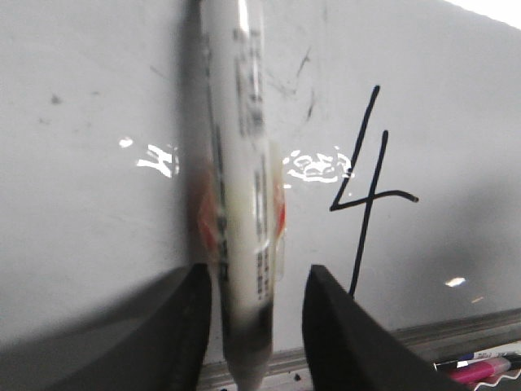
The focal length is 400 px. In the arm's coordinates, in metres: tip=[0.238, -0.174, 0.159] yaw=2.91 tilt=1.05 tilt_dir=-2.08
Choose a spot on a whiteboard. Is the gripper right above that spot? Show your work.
Whiteboard: pixel (106, 154)
Where the gripper would land: (259, 293)
Gap right in the picture: about -0.051 m
Gap up in the picture: about 0.029 m
Picture right, in the arm's axes = (cos(yaw), sin(yaw)) = (cos(2.91), sin(2.91)) = (-0.973, 0.230)
Picture up, in the arm's axes = (-sin(yaw), cos(yaw)) = (-0.230, -0.973)
Move = gap right * picture right + gap up * picture up = -0.051 * (-0.973, 0.230) + 0.029 * (-0.230, -0.973) = (0.043, -0.040) m
Target = tip + move = (0.238, -0.174) + (0.043, -0.040) = (0.281, -0.214) m
Length of the move = sqrt(0.043^2 + (-0.040)^2) = 0.059 m
Lined up (within 0.02 m)? 0.059 >= 0.02, so no
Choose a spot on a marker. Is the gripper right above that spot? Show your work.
Marker: pixel (245, 179)
Where the gripper would land: (259, 293)
Gap right in the picture: about -0.017 m
Gap up in the picture: about 0.020 m
Picture right, in the arm's axes = (cos(yaw), sin(yaw)) = (cos(2.91), sin(2.91)) = (-0.973, 0.230)
Picture up, in the arm's axes = (-sin(yaw), cos(yaw)) = (-0.230, -0.973)
Move = gap right * picture right + gap up * picture up = -0.017 * (-0.973, 0.230) + 0.020 * (-0.230, -0.973) = (0.012, -0.023) m
Target = tip + move = (0.238, -0.174) + (0.012, -0.023) = (0.250, -0.197) m
Length of the move = sqrt(0.012^2 + (-0.023)^2) = 0.026 m
Lined up (within 0.02 m)? 0.026 >= 0.02, so no
